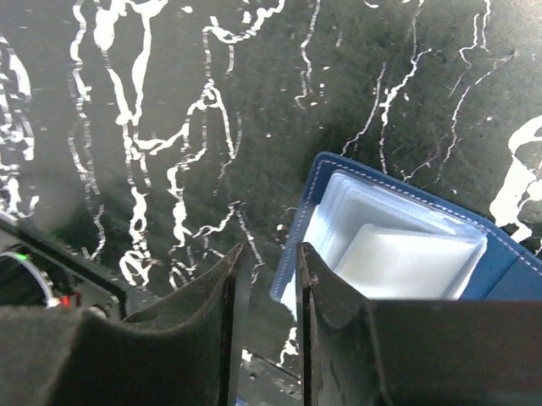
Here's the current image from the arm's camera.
Operator: What's the camera depth reading for the surface at column 367, row 29?
Options: 14.6 cm | 6.4 cm | 9.7 cm | 4.2 cm
Robot: 14.6 cm
Operator: How far away does the surface at column 248, row 380 sit from the point where this was shot?
Options: 8.6 cm | 12.9 cm | 28.9 cm | 19.3 cm
Robot: 28.9 cm
Operator: From the camera's point of view, which is nearer: the surface at column 202, row 17 or the surface at column 164, row 226?
Options: the surface at column 202, row 17 | the surface at column 164, row 226
Robot: the surface at column 202, row 17
Operator: Could you estimate how far the surface at column 135, row 113 is from the camera?
Options: 34.1 cm | 14.2 cm | 22.0 cm
Robot: 22.0 cm
